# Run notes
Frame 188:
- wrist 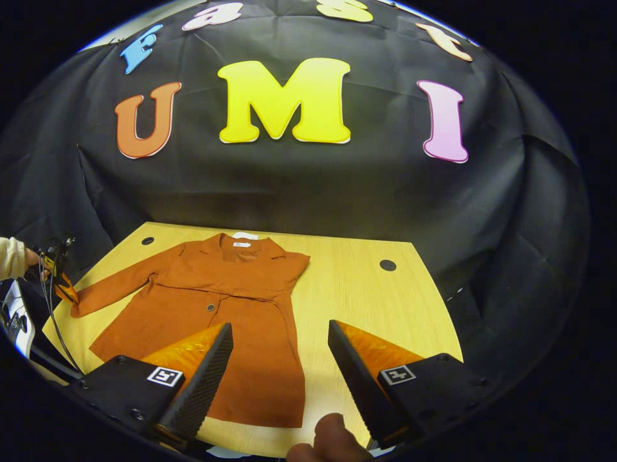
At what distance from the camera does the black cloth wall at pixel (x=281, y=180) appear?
That's 58.4 centimeters.
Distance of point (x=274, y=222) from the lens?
About 68.8 centimeters.
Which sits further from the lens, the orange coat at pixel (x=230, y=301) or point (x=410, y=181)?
Point (x=410, y=181), I'd say.
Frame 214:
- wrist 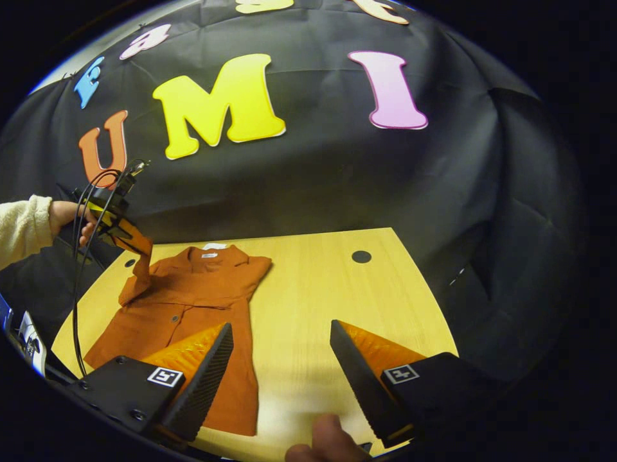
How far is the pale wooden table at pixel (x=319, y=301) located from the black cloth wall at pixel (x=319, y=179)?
35.6 centimeters or so.
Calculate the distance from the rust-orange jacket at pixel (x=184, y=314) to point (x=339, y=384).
About 37.9 centimeters.
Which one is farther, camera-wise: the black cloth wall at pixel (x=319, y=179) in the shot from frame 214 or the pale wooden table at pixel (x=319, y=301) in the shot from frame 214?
It would be the black cloth wall.
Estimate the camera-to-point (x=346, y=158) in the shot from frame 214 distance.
Looks like 50.9 centimeters.
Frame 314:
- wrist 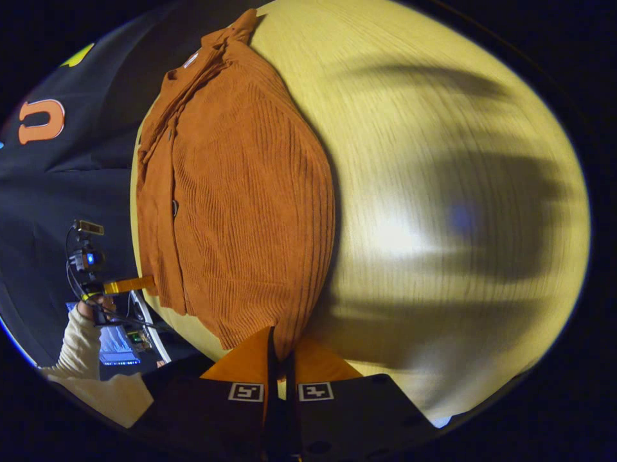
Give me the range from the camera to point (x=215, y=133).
About 14.6 centimeters.
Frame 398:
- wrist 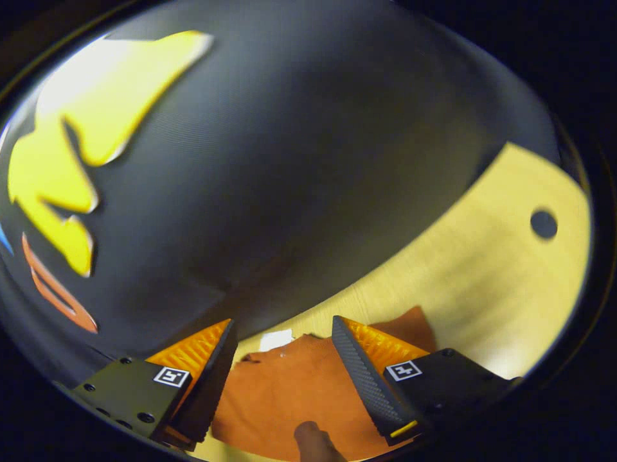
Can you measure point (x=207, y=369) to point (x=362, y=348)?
roughly 8.1 centimeters
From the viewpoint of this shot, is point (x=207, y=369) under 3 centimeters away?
no
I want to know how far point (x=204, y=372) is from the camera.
I'd estimate 6.3 centimeters.
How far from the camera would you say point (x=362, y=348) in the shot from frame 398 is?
It's 9.4 centimeters away.
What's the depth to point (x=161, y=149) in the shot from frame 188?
Approximately 51.2 centimeters.
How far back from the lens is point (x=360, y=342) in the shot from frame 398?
10.1 centimeters.
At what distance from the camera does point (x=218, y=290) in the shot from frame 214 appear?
Approximately 45.6 centimeters.
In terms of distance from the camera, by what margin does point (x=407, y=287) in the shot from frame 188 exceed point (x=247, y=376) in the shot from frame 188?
25.8 centimeters farther.
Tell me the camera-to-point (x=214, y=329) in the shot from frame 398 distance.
Maybe 11.3 centimeters.
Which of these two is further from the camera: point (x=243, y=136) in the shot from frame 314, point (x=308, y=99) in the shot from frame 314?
Probably point (x=243, y=136) in the shot from frame 314.
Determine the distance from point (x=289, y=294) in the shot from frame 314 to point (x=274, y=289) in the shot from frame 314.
approx 1.5 centimeters
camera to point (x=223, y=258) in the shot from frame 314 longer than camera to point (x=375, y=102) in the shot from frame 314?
yes
